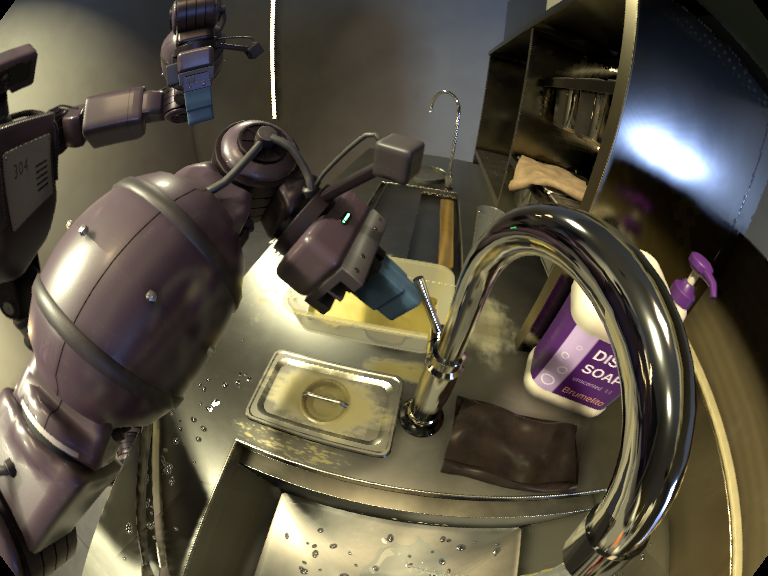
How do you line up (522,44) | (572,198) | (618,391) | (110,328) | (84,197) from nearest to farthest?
1. (110,328)
2. (618,391)
3. (572,198)
4. (522,44)
5. (84,197)

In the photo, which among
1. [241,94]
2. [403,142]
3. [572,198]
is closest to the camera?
[403,142]

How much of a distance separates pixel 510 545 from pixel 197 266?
609 mm

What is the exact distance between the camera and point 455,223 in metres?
0.720

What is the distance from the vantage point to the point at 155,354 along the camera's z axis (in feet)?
0.316

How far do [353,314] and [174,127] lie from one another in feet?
10.306

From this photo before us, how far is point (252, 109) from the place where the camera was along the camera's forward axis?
2096 millimetres

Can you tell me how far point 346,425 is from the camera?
0.289 meters

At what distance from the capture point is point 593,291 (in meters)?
0.059

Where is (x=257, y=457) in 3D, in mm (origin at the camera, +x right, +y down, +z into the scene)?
(-150, 201, 269)

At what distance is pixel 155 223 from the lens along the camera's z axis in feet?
0.324

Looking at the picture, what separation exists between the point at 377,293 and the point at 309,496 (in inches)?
13.74

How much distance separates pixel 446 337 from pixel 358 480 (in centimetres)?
18.4

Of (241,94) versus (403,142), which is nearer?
(403,142)

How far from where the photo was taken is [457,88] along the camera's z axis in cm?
174.9

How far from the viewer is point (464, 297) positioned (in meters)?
0.163

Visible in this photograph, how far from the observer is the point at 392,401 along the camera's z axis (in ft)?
1.023

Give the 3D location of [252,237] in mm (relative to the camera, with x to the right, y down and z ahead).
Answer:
(-1031, -396, 2025)

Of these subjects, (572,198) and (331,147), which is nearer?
(572,198)

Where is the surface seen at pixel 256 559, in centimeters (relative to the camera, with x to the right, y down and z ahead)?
(-21.4, 45.5, 27.9)

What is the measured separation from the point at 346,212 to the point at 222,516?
1.196 feet

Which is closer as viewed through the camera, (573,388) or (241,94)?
(573,388)

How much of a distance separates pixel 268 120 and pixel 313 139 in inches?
19.96
